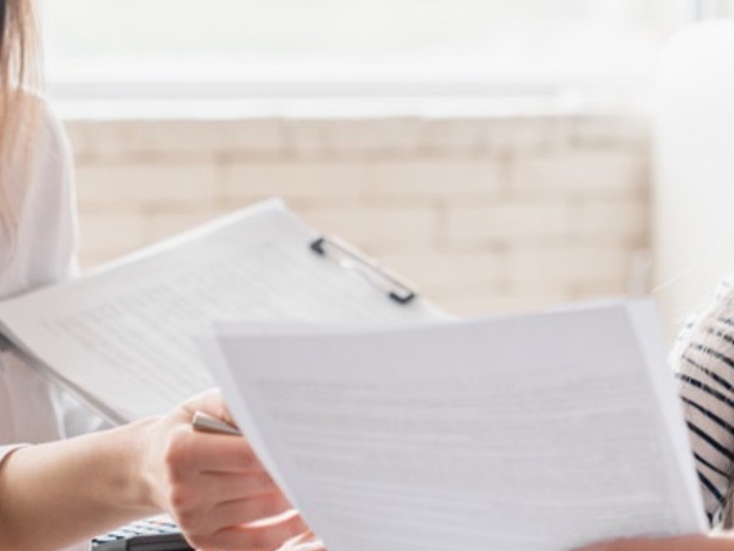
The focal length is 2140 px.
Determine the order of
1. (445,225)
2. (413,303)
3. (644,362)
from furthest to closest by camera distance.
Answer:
(445,225), (413,303), (644,362)

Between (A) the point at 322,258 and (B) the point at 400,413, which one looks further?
(A) the point at 322,258

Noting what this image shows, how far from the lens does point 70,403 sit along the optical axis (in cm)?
241

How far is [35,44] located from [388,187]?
1.61 m

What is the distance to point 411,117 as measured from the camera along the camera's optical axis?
4.06m

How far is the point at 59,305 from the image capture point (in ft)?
7.31

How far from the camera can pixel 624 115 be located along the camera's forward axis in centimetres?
436

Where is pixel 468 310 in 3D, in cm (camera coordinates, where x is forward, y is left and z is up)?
(424, -20, -7)

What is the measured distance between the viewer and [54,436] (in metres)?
2.39

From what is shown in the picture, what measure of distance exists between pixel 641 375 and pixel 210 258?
1.24m

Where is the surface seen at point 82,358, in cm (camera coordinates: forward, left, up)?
(212, 28, -8)

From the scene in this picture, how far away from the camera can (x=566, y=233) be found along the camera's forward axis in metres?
4.31

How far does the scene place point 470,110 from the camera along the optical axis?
4.20 m

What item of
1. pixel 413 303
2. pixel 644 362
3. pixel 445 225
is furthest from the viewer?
pixel 445 225

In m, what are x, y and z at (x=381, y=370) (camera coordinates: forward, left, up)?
(1.12, -0.01, -0.05)

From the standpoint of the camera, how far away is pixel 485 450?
114 cm

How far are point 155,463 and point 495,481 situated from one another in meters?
0.47

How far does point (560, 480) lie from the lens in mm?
1151

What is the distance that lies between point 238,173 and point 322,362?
277cm

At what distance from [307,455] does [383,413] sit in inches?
2.9

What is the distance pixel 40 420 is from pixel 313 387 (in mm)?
1274

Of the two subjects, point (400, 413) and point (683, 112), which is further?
point (683, 112)

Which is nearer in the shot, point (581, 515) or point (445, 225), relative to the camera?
point (581, 515)
